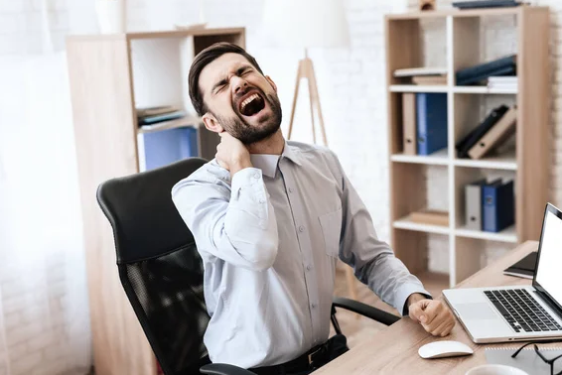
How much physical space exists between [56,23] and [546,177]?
2477 mm

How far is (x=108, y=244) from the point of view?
3.25 meters

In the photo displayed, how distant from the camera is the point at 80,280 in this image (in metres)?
3.45

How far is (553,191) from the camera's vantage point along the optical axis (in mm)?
3926

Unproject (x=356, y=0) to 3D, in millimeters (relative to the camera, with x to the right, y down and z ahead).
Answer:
(435, -1071, 4362)

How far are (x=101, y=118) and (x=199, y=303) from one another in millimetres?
1339

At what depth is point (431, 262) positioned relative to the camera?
451 centimetres

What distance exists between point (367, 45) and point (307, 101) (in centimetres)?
56

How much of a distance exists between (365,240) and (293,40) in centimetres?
173

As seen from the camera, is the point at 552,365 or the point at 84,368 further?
the point at 84,368

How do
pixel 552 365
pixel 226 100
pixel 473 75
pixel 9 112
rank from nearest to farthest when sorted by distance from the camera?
pixel 552 365
pixel 226 100
pixel 9 112
pixel 473 75

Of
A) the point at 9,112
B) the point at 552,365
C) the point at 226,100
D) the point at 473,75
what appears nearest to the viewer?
the point at 552,365

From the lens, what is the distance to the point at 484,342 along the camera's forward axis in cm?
170

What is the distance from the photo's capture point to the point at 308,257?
1979mm

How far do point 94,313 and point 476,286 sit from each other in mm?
1937

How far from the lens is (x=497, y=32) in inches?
157

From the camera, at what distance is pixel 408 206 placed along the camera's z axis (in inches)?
171

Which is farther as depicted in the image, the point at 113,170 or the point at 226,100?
the point at 113,170

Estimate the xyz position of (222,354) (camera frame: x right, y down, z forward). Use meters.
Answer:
(-0.15, 0.43, 1.94)

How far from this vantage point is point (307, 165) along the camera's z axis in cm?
209

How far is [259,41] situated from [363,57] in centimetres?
72

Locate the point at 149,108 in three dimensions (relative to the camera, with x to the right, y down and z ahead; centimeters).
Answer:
(-58, -35, 335)

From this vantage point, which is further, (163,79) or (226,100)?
(163,79)
